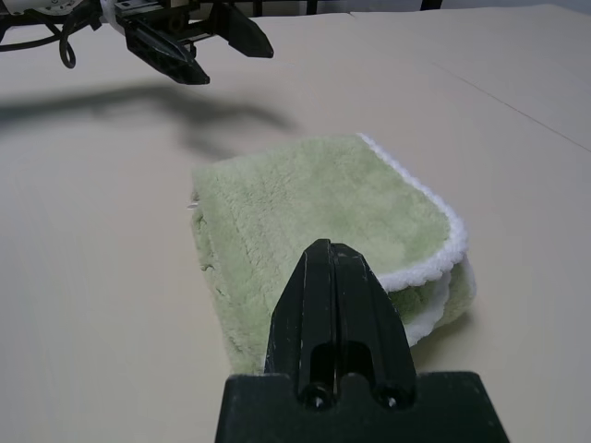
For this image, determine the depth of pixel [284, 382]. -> 64 mm.
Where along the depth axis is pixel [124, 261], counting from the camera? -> 215 mm.
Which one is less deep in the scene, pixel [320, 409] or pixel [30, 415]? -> Pixel [320, 409].
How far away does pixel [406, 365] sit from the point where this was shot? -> 72 mm.
